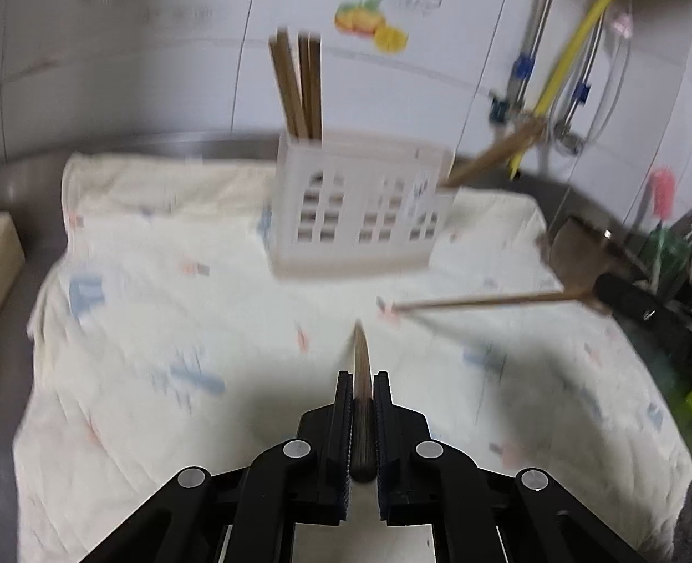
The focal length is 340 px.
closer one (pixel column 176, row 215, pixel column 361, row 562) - Pixel column 361, row 562
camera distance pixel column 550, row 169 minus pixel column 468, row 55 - 0.184 m
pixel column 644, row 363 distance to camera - 0.351 m
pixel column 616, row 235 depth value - 0.499 m
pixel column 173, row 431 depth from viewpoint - 0.198 m
